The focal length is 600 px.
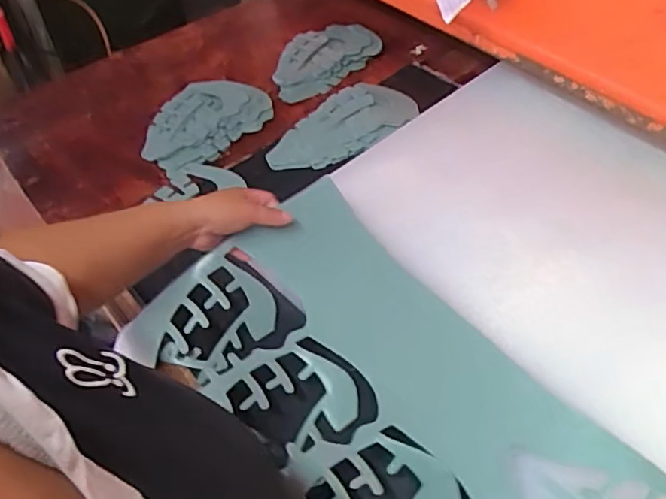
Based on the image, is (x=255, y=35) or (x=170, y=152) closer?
(x=170, y=152)

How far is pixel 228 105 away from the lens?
933mm

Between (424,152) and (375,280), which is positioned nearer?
(375,280)

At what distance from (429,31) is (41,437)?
94.7 centimetres

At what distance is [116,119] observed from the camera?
97.1 centimetres

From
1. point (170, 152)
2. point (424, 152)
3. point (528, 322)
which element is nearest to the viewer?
point (528, 322)

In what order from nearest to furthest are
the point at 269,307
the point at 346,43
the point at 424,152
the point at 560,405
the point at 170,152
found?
1. the point at 560,405
2. the point at 269,307
3. the point at 424,152
4. the point at 170,152
5. the point at 346,43

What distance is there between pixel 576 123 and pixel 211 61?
646 mm

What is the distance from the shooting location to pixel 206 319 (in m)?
0.63

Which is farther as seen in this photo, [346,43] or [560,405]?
[346,43]

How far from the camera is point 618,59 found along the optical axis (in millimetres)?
748

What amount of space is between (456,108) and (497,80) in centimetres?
7.2

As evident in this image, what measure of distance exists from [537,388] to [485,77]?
0.50m

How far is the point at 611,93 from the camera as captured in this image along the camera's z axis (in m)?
0.77

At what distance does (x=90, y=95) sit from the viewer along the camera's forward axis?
1008 millimetres

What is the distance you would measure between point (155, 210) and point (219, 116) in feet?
1.25

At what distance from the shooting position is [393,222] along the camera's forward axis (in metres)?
0.72

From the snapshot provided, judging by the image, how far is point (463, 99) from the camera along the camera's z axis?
0.86 m

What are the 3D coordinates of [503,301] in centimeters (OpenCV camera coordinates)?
(17.9, 5.5, 63.0)

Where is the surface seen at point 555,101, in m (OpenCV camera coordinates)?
(0.297, -0.198, 0.804)

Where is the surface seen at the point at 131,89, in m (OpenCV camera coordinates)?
(-0.339, -0.269, 1.011)

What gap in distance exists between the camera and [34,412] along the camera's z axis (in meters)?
0.23

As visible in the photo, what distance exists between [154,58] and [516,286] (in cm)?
80.6
